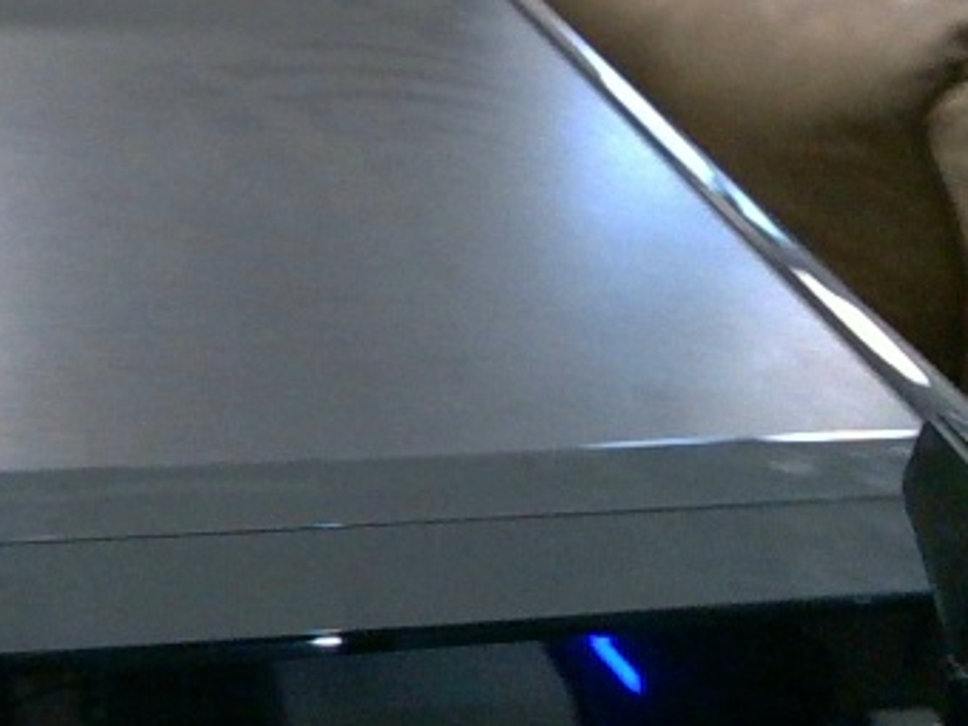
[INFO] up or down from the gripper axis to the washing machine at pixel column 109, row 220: Down
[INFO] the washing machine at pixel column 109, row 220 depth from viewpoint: 0.402 m
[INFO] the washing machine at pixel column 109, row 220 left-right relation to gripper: Left
